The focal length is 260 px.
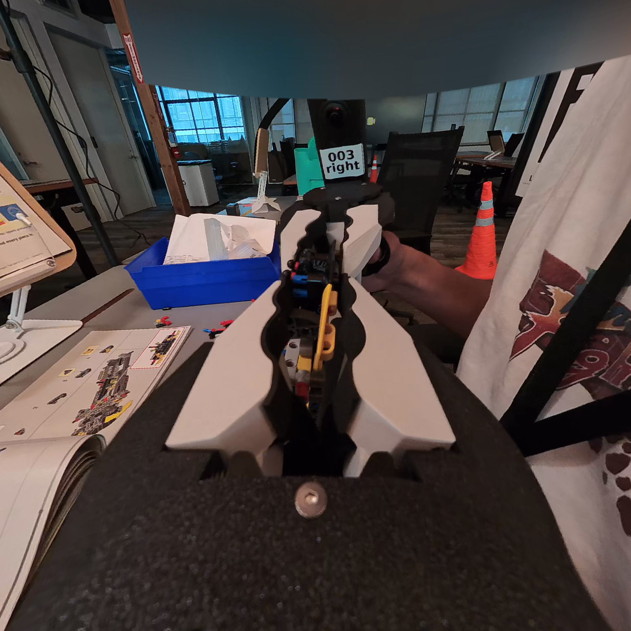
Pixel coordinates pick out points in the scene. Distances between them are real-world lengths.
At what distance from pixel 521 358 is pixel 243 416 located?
237mm

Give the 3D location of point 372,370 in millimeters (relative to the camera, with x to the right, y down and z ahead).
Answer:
(18, 17, 83)

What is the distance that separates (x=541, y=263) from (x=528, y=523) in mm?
225

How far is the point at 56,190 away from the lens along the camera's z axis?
64.86 inches

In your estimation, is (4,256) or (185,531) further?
(4,256)

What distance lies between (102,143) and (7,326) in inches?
218.88

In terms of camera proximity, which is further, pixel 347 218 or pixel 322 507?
pixel 347 218

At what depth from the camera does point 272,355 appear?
91mm

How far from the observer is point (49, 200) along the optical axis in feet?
5.451

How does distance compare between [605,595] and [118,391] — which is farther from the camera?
[118,391]

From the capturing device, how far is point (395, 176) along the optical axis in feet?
4.223

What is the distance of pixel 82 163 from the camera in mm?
4035

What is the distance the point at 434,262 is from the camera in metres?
0.351

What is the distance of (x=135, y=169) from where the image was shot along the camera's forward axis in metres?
4.981

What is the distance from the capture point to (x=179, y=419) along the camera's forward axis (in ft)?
0.223

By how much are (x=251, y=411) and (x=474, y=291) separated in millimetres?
379

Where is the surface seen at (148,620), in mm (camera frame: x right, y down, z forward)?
(-23, 43, 37)
